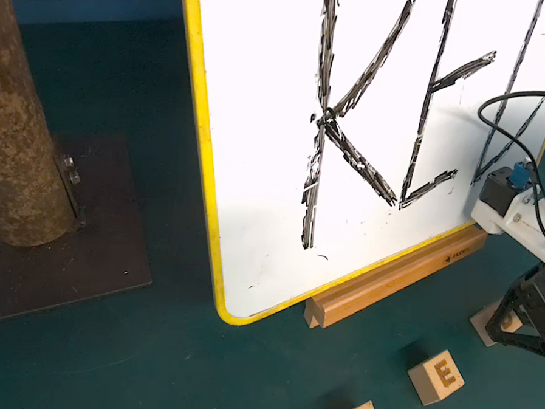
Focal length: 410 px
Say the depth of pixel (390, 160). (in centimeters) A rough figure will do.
28
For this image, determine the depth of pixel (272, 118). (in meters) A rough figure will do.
0.22
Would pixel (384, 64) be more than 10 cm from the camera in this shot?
Yes.
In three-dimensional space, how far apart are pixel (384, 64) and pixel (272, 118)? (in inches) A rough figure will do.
3
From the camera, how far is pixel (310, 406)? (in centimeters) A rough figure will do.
32
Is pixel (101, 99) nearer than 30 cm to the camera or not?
No.
